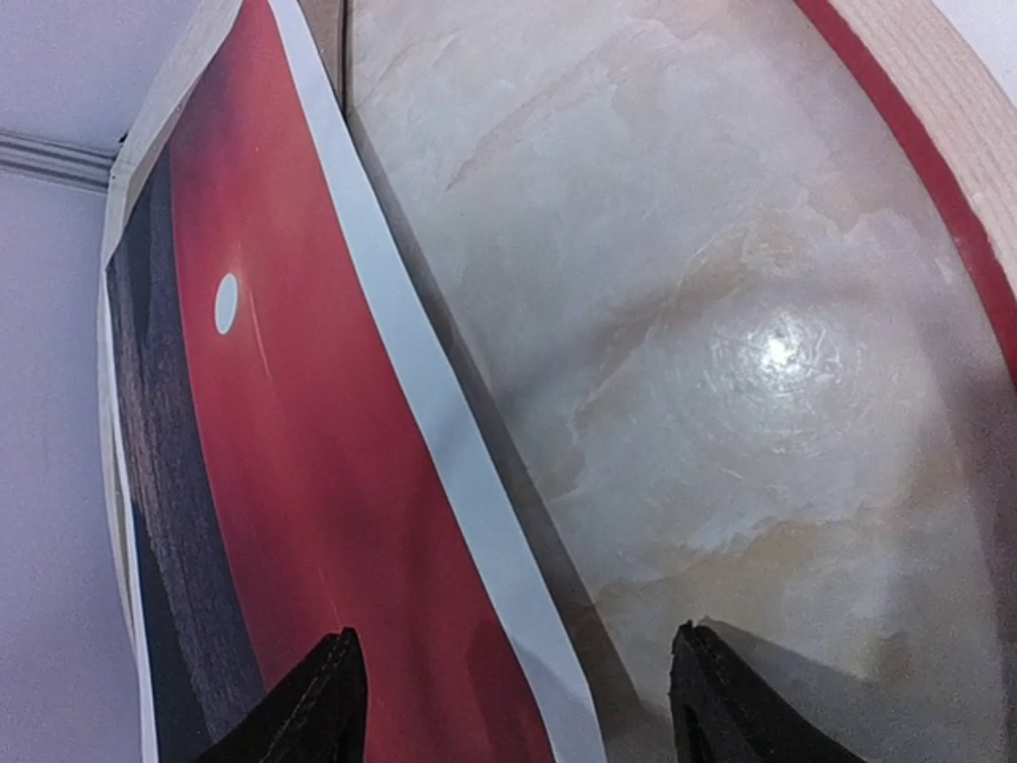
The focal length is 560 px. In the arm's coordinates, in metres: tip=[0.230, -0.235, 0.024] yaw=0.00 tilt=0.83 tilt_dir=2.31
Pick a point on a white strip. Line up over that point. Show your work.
White strip: at (474, 491)
Spot straight below the gripper: (561, 637)
Offset right in the picture ≈ -0.024 m
Offset up in the picture ≈ 0.030 m
Picture right, in the arm's axes = (cos(yaw), sin(yaw)) = (cos(0.00), sin(0.00)) = (1.000, 0.000)
Picture up, in the arm's axes = (-sin(yaw), cos(yaw)) = (0.000, 1.000)
Move = offset right × picture right + offset up × picture up = -0.024 × (1.000, 0.000) + 0.030 × (0.000, 1.000) = (-0.024, 0.030) m
Target = tip + move = (0.230, -0.235) + (-0.024, 0.030) = (0.206, -0.205) m
Length of the move = √((-0.024)² + 0.030²) = 0.038 m
Lined up before moving (within 0.02 m)? 0.038 ≥ 0.02, so no
